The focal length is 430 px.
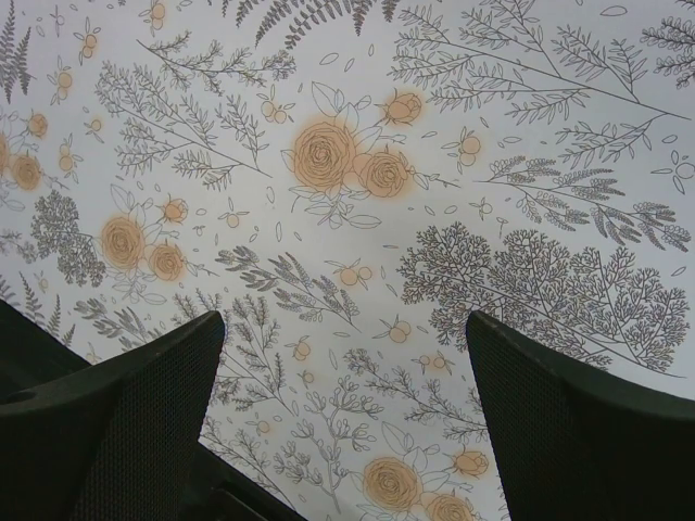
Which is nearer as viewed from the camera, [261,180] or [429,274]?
[429,274]

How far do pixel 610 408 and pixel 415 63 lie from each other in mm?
223

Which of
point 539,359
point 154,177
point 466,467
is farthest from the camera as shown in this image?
point 154,177

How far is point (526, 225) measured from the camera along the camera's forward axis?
238 millimetres

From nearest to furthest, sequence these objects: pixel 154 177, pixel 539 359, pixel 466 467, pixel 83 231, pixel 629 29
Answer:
pixel 539 359 → pixel 629 29 → pixel 466 467 → pixel 154 177 → pixel 83 231

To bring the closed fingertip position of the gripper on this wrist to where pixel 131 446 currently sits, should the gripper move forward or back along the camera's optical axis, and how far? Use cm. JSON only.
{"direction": "back", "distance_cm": 6.2}

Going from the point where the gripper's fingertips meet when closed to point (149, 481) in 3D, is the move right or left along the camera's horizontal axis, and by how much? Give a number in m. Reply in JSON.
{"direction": "left", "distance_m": 0.043}

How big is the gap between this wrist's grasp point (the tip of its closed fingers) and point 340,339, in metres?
0.134

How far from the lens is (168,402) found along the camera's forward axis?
0.104 metres

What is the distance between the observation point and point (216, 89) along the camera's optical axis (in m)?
0.281

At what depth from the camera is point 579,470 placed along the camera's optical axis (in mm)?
77

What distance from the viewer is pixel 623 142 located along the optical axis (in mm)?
219

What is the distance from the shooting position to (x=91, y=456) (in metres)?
0.074

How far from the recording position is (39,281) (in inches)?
13.79

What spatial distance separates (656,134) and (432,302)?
145mm

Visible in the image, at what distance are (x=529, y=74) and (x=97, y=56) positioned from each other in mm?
293

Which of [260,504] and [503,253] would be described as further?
[260,504]

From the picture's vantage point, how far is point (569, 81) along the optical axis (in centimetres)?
22.2

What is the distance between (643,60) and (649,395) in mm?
207

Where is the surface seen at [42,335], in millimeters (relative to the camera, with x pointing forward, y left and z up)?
(357, 258, -60)

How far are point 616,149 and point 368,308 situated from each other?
163mm

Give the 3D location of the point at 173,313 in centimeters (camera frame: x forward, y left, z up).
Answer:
(31.5, 13.0, -3.5)

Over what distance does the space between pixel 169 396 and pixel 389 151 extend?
0.631 ft

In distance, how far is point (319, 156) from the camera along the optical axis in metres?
0.267

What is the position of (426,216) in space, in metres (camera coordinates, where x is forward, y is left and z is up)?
(0.253, -0.046, 0.029)

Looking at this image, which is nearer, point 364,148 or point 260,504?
point 364,148

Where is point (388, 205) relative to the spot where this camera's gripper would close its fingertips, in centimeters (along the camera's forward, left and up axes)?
(11.0, -2.6, 5.5)
